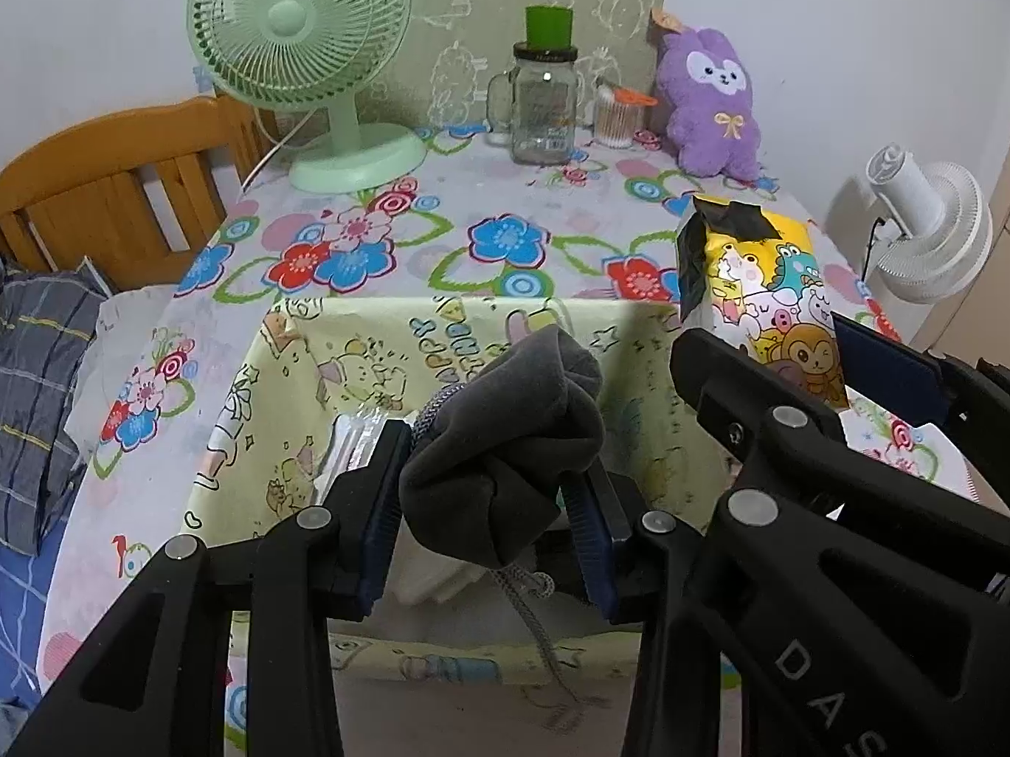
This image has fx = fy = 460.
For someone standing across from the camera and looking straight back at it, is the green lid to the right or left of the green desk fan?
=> left
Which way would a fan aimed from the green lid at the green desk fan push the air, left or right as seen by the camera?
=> left
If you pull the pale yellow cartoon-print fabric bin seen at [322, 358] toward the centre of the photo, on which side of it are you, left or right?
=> right
